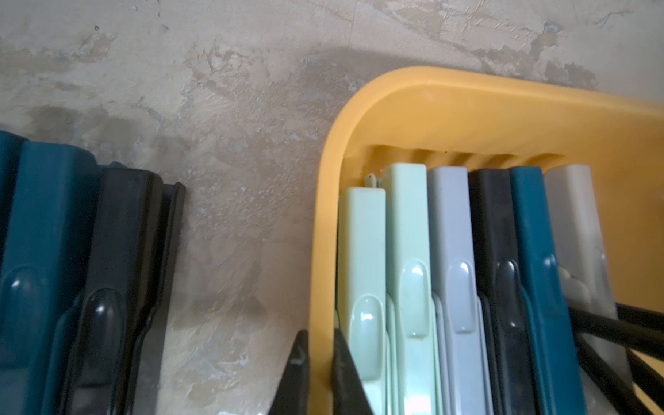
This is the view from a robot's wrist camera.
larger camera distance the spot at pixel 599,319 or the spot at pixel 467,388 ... The spot at pixel 599,319
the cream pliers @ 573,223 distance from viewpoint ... 157 millimetres
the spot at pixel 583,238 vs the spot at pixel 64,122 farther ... The spot at pixel 583,238
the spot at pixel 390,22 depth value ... 187 millimetres
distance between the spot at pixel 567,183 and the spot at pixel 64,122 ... 301 millimetres
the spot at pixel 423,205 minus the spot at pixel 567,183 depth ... -30 millimetres
